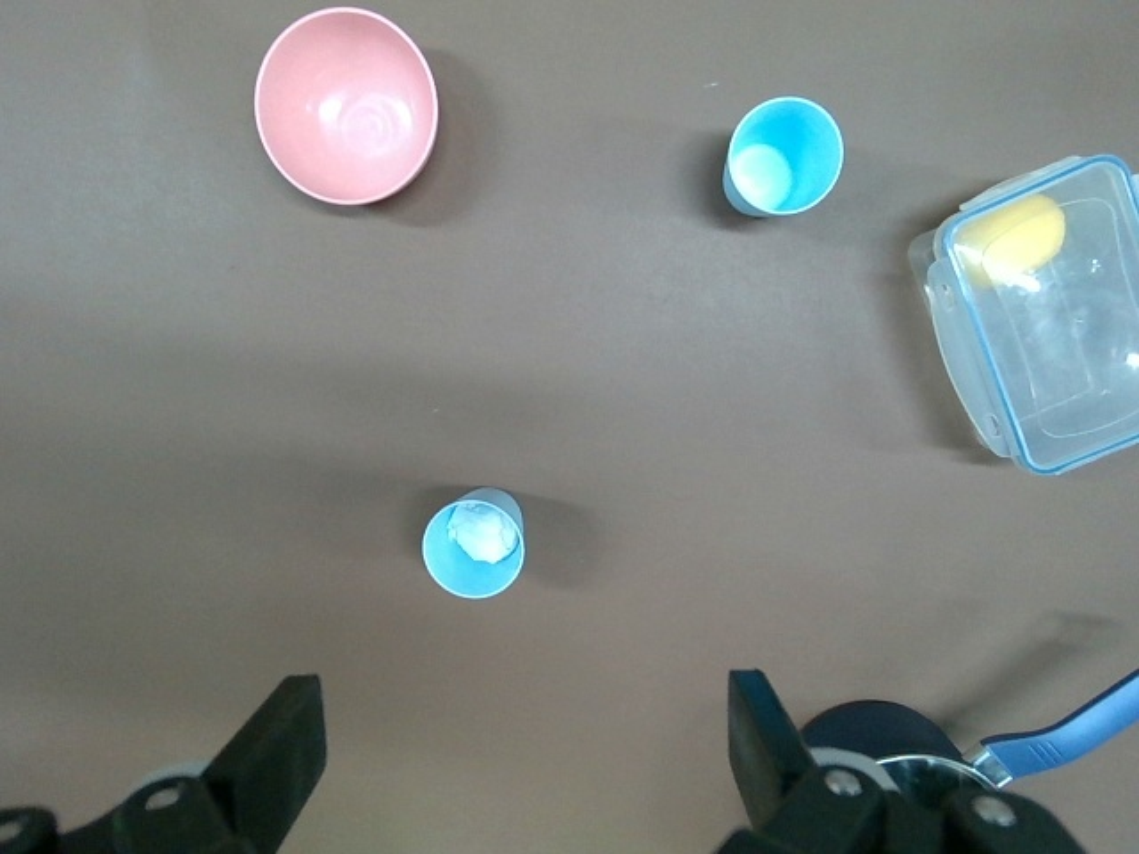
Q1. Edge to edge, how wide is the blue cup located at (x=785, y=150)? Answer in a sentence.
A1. The real width of the blue cup located at (x=785, y=150) is roughly 8.2 centimetres.

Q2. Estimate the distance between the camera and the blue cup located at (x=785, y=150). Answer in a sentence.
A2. From the viewpoint of this photo, the blue cup located at (x=785, y=150) is 51.8 centimetres away.

